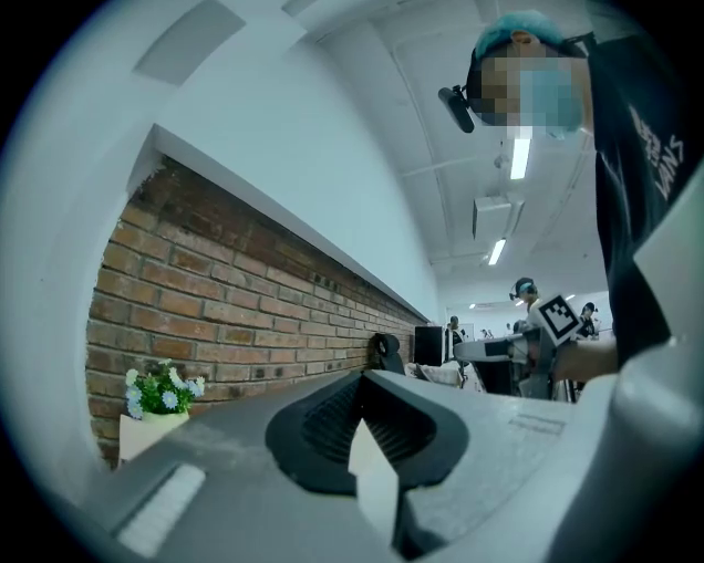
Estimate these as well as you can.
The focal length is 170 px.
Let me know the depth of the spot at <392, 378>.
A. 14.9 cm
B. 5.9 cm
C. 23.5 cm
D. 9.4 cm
D
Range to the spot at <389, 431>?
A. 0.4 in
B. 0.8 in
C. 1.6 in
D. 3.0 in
D
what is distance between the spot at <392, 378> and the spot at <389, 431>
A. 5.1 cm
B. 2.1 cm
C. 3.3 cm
C
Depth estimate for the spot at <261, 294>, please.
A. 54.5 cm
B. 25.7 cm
A
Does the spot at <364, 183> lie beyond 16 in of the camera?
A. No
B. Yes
B
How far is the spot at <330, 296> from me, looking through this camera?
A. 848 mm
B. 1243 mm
A
